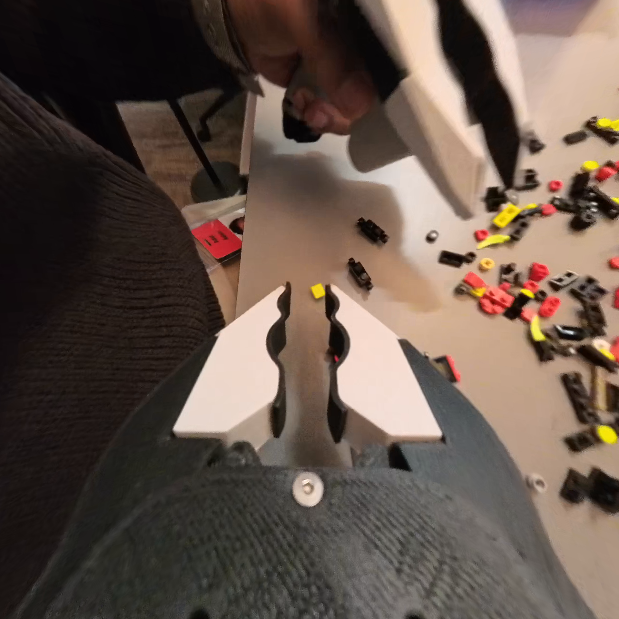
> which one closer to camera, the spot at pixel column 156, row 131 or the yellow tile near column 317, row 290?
The yellow tile near column 317, row 290.
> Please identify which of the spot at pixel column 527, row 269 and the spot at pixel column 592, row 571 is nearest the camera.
The spot at pixel column 592, row 571.
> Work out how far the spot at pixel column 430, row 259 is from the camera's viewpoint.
Approximately 18.9 centimetres.
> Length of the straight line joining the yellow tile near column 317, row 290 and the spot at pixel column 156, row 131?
Approximately 156.7 centimetres.
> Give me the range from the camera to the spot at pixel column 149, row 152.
Approximately 121.7 centimetres.
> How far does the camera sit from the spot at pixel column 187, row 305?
Approximately 18.2 centimetres.
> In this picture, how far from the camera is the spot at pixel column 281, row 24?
Approximately 12.6 centimetres.
